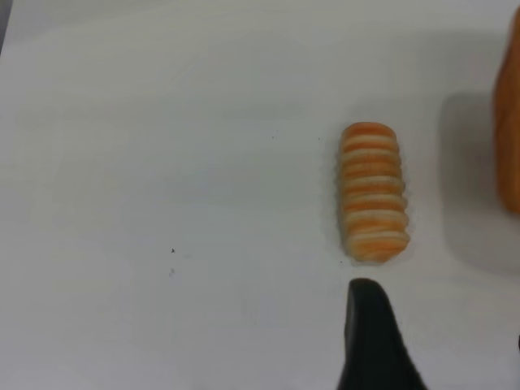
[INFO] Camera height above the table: 47 cm
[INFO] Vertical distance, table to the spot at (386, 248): 3 cm
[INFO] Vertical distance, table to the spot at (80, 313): 0 cm
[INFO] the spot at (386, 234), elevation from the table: 4 cm
